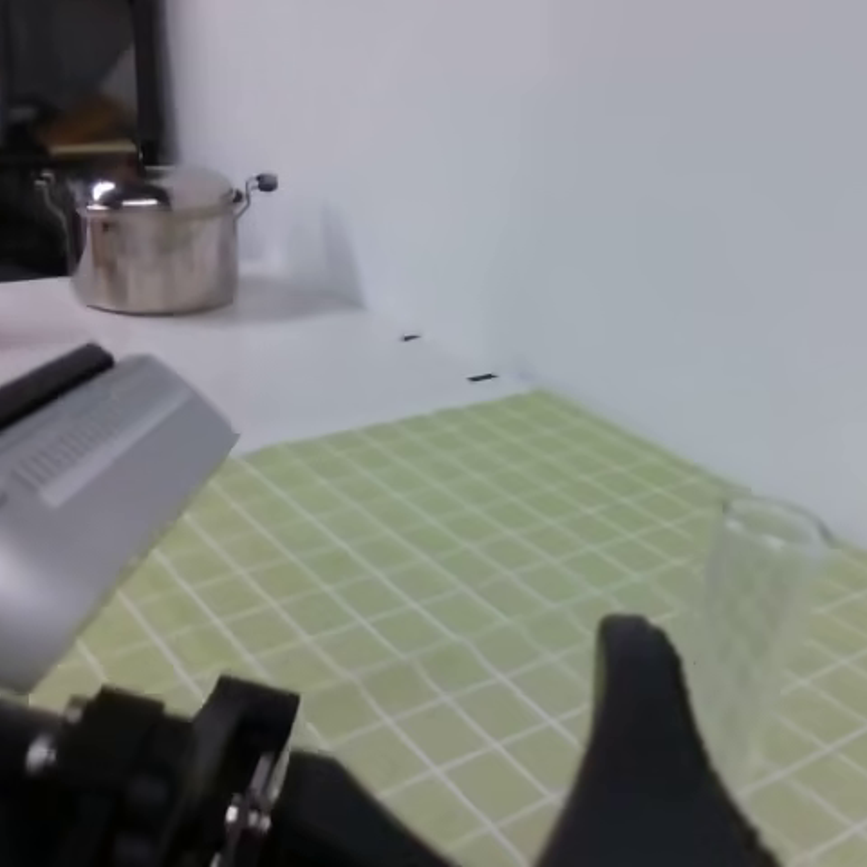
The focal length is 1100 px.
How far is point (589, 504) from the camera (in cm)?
86.8
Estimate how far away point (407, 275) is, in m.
1.29
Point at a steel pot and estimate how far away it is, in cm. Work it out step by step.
Location: (154, 233)
Opposite edges: (175, 165), (175, 313)
Span in the image = 313 - 165 = 148 px
Actual span ≈ 18.4 cm
Depth = focal length * actual span / span in the image = 1100 * 18.4 / 148 = 136.8 cm
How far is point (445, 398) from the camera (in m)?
1.09
